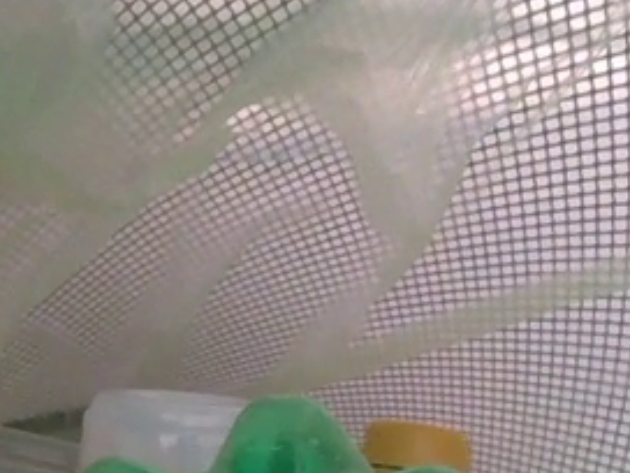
How far from the spot at pixel 174,73 is the spot at pixel 413,1 in inches?
Answer:
1.8 in
Say whether the spot at pixel 538,147 is located less than 4 in from the camera that shot this. Yes or no?
Answer:
no
I need to know: is the spot at pixel 466,133 over 10 in from the camera? Yes or no?
Answer:
no
So how far away from us is the spot at pixel 413,1 in this picture in inches?
Answer:
6.1 in
What's the depth of the spot at pixel 543,383 in this frame in inches?
Answer:
8.3 in
Which is at less depth: the spot at pixel 8,344 or the spot at pixel 174,73?
Answer:
the spot at pixel 174,73
